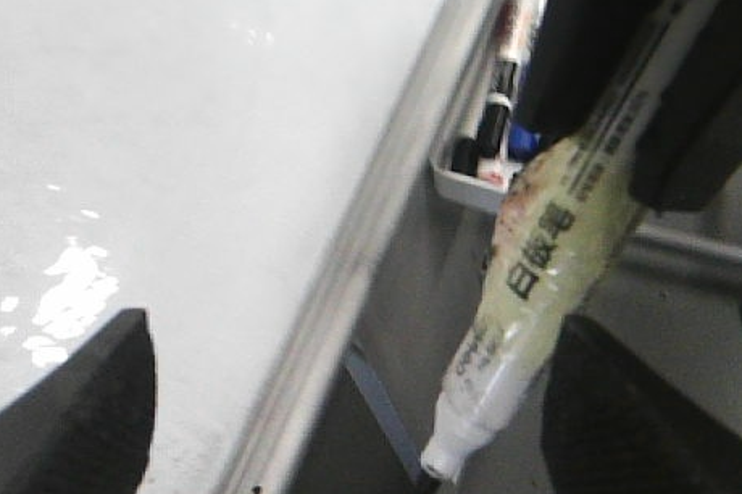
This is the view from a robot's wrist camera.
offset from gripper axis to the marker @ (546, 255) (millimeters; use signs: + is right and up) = [+34, +6]
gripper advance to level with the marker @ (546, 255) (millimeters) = 22
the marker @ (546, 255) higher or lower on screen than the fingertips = higher
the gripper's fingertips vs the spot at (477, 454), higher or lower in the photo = higher
